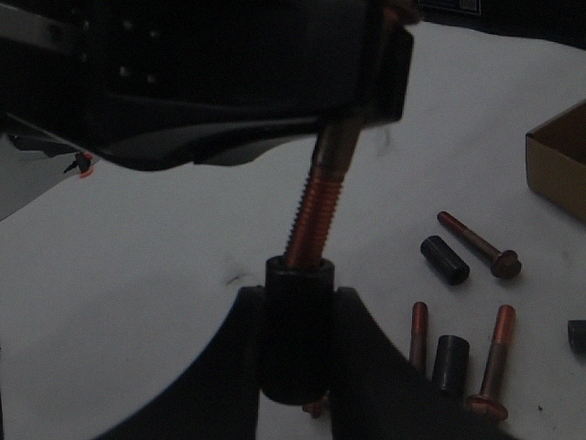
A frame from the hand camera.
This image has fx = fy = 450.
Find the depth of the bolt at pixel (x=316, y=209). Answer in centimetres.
10.5 cm

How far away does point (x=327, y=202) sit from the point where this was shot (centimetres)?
10.5 cm

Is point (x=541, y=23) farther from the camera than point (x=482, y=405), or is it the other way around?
Point (x=541, y=23)

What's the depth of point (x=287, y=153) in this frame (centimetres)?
48.4 cm

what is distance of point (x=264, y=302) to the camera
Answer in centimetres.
10.6 cm

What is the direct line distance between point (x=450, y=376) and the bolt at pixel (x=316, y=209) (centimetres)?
19.2 cm

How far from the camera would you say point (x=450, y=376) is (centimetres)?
25.1 cm

